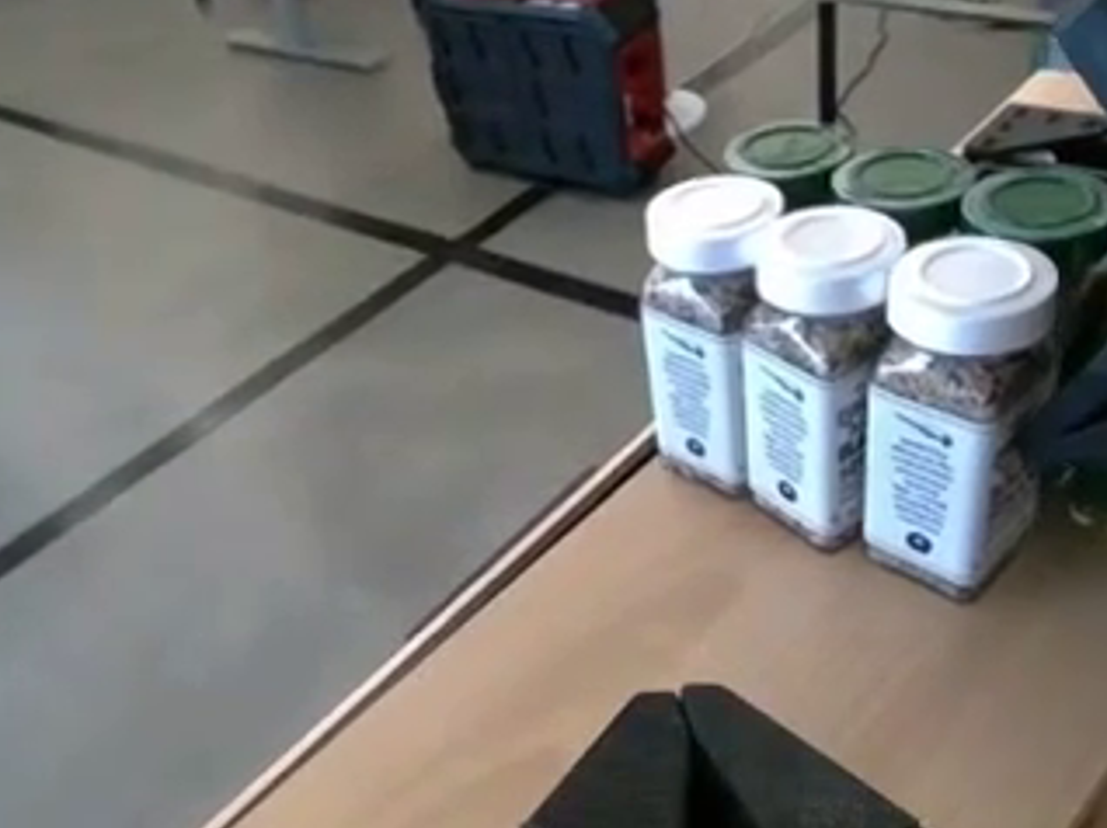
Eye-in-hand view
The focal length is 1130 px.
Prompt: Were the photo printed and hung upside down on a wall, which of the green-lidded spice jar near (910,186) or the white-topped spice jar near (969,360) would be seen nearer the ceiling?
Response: the white-topped spice jar

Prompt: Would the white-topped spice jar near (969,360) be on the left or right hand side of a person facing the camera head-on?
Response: left

